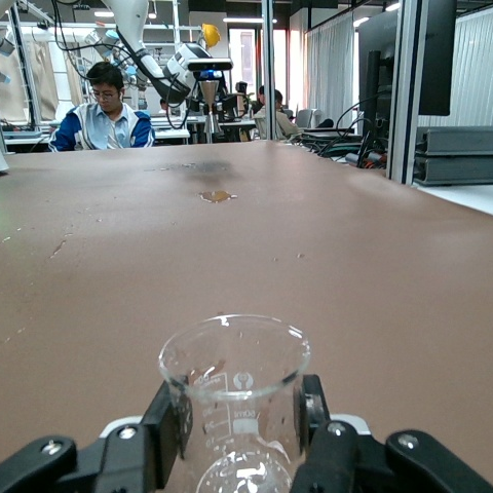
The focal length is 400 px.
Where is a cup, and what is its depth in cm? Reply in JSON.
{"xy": [231, 369], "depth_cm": 15.8}
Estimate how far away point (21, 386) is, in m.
0.256
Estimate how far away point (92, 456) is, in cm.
11.1
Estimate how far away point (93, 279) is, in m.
0.414
